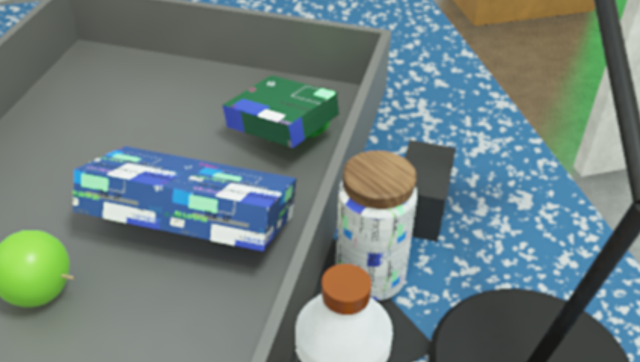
Operator: Between the point at x=326, y=127 and the block at x=430, y=186, which is at greater depth?
Robot: The point at x=326, y=127
Operator: Find the depth of the jar at x=376, y=217. Report lengths in centimeters.
Robot: 55.5 cm
Operator: Quick one: depth of the box at x=186, y=196 in centimeters?
Robot: 61.5 cm
Operator: Estimate the distance between the camera and the point at x=36, y=196. Report lengths in centimeters.
Robot: 71.4 cm
